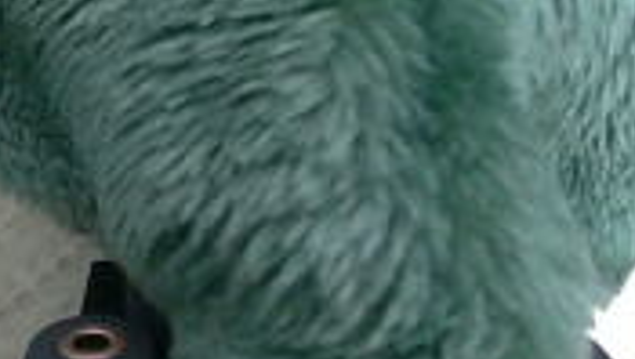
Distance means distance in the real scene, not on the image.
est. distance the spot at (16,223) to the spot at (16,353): 4.8 cm
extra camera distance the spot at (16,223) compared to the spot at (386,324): 21.8 cm
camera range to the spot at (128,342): 7.9 cm
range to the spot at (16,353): 26.9 cm
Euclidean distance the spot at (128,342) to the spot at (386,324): 2.9 cm
